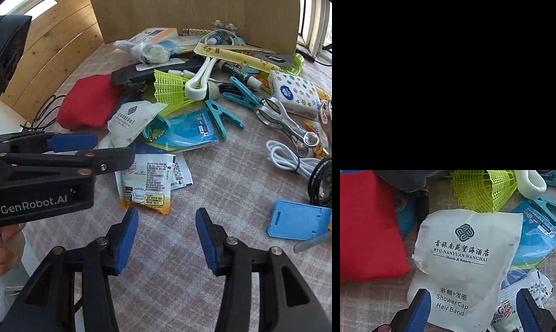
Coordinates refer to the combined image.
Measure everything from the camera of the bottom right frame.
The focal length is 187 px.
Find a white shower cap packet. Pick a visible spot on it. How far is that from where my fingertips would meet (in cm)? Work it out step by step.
Where the fingertips would meet: pixel (472, 292), depth ≈ 13.1 cm
White shower cap packet: pixel (466, 262), depth ≈ 12.3 cm
Ahead = object depth - fingertip depth = 12.3 - 13.1 = -0.8 cm
Right of the fingertips ≈ -0.5 cm
Down from the fingertips ≈ -2.3 cm
Total distance = √(ahead² + right² + down²) = √((-0.8)² + (-0.5)² + (-2.3)²) = 2.5 cm
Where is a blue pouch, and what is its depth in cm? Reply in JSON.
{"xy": [540, 237], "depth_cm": 15.5}
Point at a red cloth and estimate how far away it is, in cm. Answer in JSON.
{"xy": [340, 231], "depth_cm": 10.6}
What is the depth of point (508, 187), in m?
0.15
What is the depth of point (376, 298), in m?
0.14
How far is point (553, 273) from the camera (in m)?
0.16
